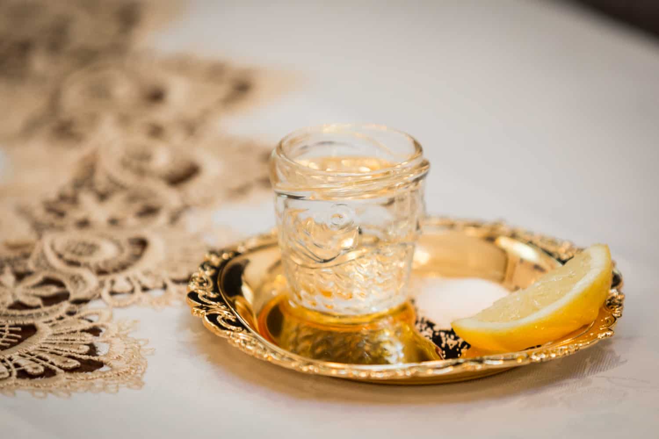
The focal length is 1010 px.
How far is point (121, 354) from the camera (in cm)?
32.8
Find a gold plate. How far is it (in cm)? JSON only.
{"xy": [398, 333], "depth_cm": 33.9}
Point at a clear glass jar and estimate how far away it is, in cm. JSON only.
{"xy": [348, 215], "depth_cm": 33.2}
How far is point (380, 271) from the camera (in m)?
0.338
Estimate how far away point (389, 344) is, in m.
0.332
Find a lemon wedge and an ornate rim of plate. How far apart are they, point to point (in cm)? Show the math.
Lemon wedge: pixel (543, 306), depth ~ 32.2 cm
Ornate rim of plate: pixel (401, 372), depth ~ 29.5 cm
Difference across the image ~ 5.0 cm
Depth difference = 32.2 - 29.5 = 2.7 cm
Total distance = sqrt(difference across the image**2 + depth difference**2) = sqrt(5.0**2 + 2.7**2) = 5.7 cm
